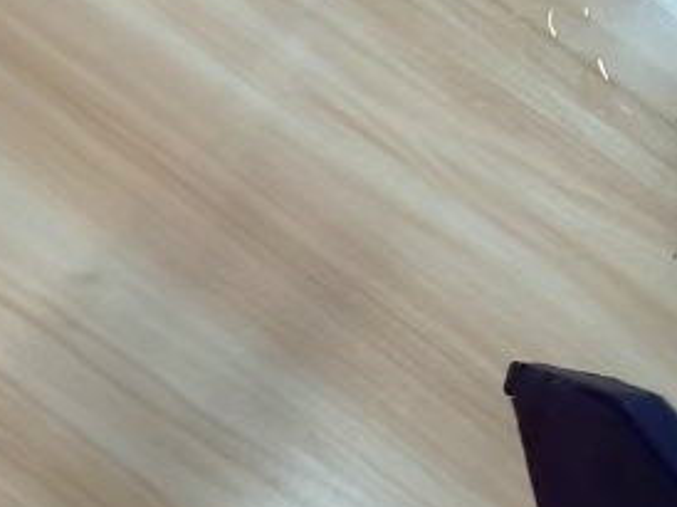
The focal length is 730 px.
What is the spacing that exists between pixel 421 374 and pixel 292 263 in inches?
2.83

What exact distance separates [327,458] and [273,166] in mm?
127

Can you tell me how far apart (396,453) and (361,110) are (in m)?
0.149

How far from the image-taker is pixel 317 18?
1.151ft

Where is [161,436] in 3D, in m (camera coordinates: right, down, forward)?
(-0.072, 0.073, 0.289)

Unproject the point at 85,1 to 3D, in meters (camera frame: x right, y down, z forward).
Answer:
(-0.110, -0.108, 0.335)

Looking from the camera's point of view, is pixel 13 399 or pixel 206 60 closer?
pixel 13 399

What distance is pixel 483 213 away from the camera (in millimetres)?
339

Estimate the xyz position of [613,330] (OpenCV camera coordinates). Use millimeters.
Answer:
(117, 34, 335)

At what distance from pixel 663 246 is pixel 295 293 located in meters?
0.161

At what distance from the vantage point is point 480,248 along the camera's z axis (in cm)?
33.5

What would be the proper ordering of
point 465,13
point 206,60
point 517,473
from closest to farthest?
point 517,473
point 206,60
point 465,13

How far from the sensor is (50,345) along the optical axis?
291 millimetres

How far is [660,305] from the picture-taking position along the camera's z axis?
0.342 meters

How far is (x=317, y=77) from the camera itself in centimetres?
34.3

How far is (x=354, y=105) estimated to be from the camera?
0.343 meters

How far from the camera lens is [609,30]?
373mm

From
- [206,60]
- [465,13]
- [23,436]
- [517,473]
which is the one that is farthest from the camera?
[465,13]

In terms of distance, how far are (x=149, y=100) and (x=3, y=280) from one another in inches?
3.91

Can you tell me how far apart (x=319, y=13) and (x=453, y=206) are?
0.102 m

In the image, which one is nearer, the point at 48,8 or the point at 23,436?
the point at 23,436

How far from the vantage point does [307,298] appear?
0.316 metres
